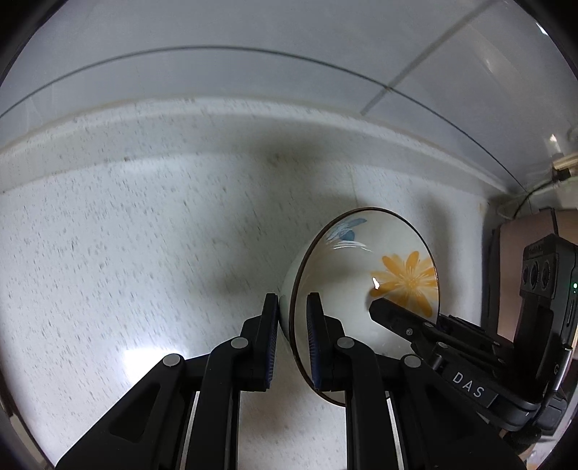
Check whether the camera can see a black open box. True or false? false
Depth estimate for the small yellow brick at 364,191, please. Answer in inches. not in frame
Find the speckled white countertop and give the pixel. 126,253
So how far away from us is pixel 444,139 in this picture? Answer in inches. approx. 7.3 inches
